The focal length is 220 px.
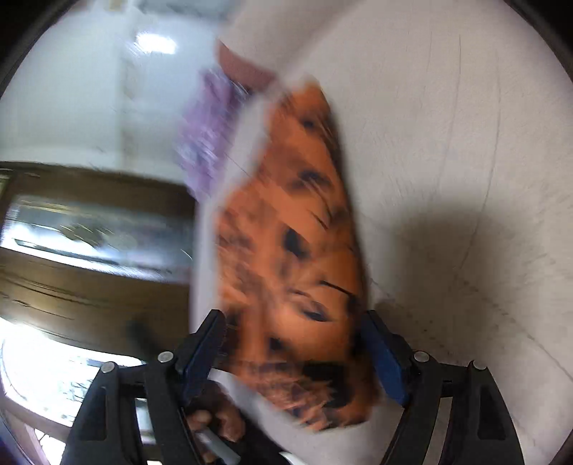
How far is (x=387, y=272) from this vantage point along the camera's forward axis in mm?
122

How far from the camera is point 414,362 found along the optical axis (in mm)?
67

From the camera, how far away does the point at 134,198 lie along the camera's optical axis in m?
1.03

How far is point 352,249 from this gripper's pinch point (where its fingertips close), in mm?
54

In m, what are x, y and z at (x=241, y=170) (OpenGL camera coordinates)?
(-0.105, 0.178, -0.445)

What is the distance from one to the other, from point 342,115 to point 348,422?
0.818 ft

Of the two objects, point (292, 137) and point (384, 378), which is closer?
point (384, 378)

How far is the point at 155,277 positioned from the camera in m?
1.06

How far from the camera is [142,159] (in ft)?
3.39

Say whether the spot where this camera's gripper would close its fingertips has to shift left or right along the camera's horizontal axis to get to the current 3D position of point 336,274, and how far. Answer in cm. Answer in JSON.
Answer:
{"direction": "right", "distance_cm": 2.5}

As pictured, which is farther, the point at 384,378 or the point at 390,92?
the point at 390,92

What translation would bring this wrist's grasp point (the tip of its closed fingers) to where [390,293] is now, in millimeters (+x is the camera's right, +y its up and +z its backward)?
(56, 14, 11)

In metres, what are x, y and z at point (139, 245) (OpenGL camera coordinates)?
(-0.831, 0.046, -1.022)

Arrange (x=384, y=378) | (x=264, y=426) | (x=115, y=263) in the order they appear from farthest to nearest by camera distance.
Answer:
(x=115, y=263), (x=264, y=426), (x=384, y=378)

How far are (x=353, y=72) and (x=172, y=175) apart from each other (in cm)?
129.3

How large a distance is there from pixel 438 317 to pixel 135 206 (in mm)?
1373

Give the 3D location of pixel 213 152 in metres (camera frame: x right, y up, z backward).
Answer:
(-0.239, 0.312, -0.613)

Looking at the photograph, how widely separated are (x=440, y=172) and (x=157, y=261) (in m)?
1.27

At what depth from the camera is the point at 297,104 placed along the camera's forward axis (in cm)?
16.8

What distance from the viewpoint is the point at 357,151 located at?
0.522 ft

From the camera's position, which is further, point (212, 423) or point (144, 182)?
point (144, 182)

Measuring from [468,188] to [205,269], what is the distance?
22.63 inches

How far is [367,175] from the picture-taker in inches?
5.77

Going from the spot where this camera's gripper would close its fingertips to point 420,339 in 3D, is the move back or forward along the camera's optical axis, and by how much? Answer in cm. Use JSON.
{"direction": "back", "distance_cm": 3.5}

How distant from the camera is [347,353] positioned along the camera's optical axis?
0.373 feet

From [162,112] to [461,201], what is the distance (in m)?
1.16

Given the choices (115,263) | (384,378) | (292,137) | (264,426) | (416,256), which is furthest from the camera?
(115,263)
